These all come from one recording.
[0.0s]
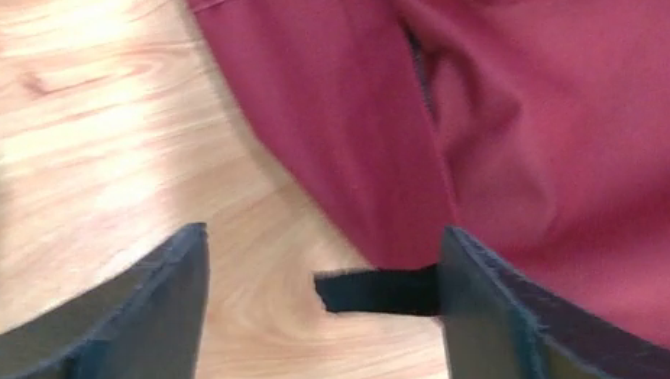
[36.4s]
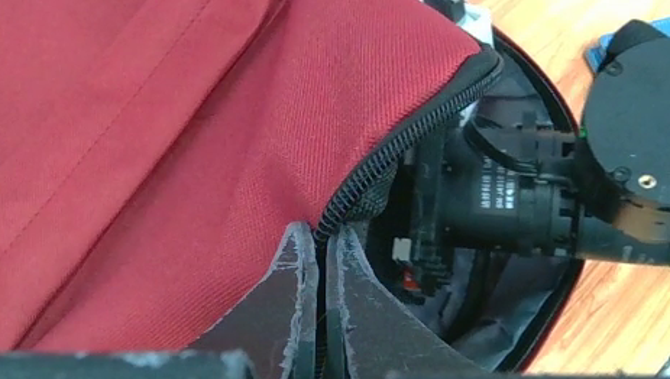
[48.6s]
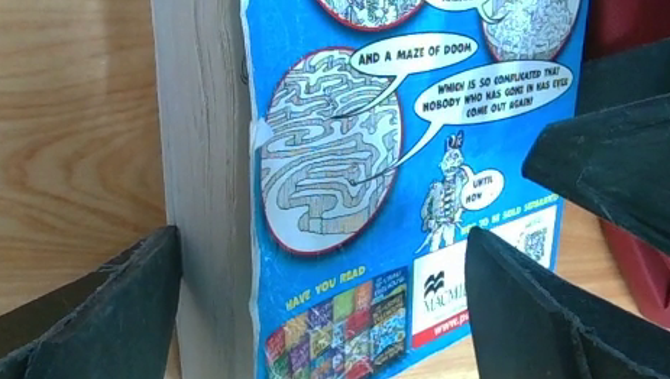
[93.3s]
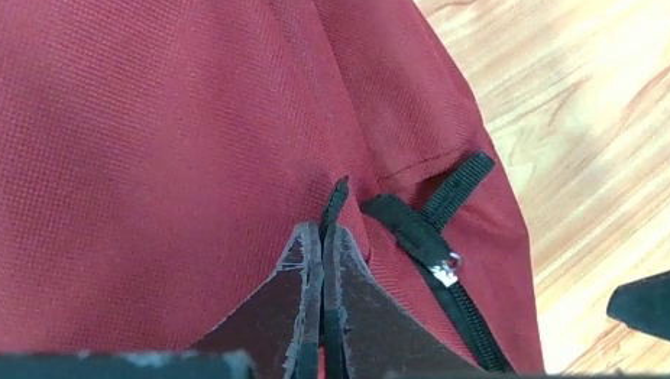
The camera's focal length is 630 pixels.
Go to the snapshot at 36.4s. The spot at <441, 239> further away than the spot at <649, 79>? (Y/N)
Y
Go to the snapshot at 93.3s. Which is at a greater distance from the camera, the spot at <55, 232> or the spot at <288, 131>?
spot at <288, 131>
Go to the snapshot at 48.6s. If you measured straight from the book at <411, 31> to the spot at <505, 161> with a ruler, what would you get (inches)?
2.2
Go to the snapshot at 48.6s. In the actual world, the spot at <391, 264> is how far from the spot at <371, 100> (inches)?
1.7
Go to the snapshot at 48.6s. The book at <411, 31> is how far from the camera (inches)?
5.6
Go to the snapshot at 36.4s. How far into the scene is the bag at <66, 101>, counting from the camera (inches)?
12.1
